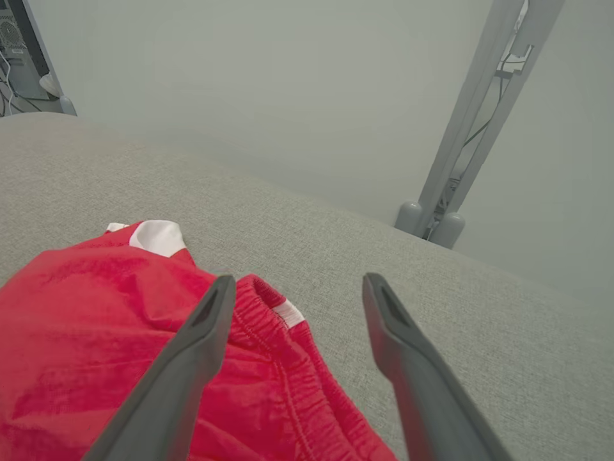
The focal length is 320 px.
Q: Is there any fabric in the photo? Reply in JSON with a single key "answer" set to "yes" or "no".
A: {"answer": "yes"}
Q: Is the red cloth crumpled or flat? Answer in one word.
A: Crumpled
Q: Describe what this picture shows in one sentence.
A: Two grey gripper fingers reach over a crumpled red cloth with white patches on a speckled grey-beige surface, with a pale wall and a metal post behind.
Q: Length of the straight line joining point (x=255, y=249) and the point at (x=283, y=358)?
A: 131 mm
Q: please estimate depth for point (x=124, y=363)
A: 139 mm
